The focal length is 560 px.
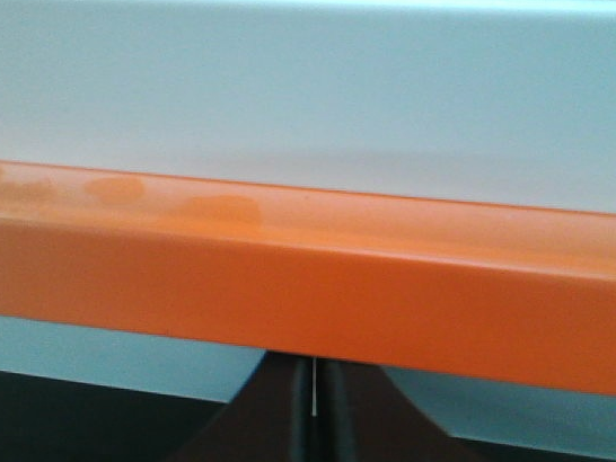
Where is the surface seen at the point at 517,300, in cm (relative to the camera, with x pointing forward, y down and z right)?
(8.3, 1.0, 3.1)

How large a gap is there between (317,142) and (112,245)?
4.0 cm

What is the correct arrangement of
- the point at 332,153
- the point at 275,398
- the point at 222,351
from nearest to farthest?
the point at 275,398 → the point at 332,153 → the point at 222,351

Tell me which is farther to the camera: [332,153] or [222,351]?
[222,351]

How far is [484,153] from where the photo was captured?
9.6cm

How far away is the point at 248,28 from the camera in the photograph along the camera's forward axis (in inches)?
3.66

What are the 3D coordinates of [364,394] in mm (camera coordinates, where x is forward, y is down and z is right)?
(83, 24, 8)

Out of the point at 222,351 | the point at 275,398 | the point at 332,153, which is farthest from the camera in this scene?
the point at 222,351

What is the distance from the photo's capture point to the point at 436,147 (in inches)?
3.83

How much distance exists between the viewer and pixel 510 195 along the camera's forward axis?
0.100 meters

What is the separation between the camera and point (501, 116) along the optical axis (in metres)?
0.092

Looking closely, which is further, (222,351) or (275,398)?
(222,351)

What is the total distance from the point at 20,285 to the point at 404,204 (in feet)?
0.229

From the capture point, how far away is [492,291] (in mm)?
84

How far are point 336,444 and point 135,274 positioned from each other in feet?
0.144

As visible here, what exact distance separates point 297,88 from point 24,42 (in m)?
0.052

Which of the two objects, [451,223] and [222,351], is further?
[222,351]

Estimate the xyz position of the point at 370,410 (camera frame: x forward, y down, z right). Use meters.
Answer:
(0.078, 0.025, 0.009)

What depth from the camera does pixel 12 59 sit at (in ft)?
0.347

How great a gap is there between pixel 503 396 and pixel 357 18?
0.382ft

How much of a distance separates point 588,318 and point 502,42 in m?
0.043

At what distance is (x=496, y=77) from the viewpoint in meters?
0.089

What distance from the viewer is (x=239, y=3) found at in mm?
92
